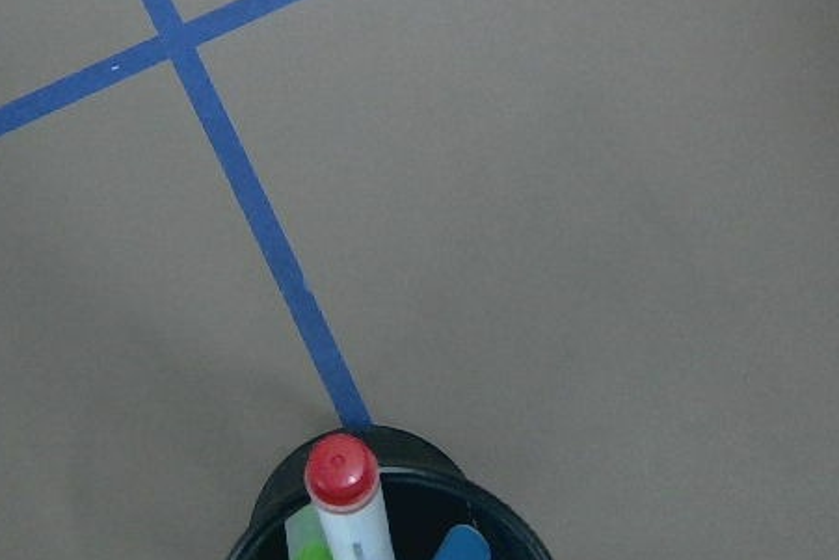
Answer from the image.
In this image, the depth of the red cap is roughly 179 millimetres.
A gripper closing on the red cap needs an opening of about 15 millimetres.
